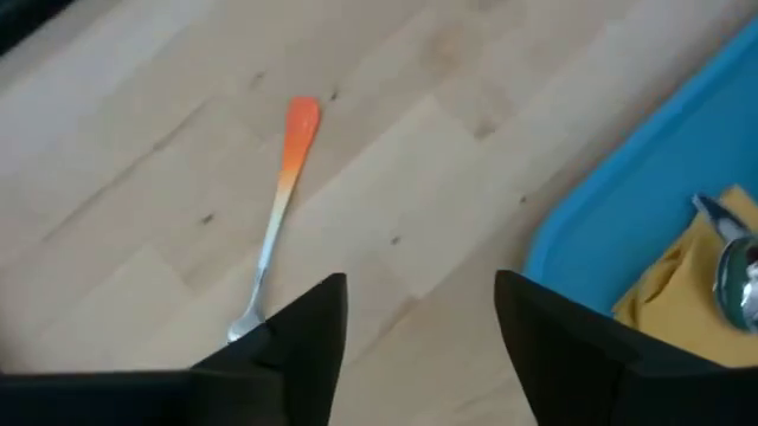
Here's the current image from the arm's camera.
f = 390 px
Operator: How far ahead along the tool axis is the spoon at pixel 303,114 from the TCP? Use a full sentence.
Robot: Moving straight along its axis, the tool tip reaches the level of the spoon at pixel 303,114 after 159 mm.
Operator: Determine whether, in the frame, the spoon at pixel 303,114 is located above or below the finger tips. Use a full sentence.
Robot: The spoon at pixel 303,114 appears above the finger tips in the frame.
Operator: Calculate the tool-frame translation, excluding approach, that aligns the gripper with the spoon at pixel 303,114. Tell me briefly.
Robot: Move the gripper 61 mm left and 34 mm up.
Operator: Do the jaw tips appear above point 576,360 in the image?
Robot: Yes.
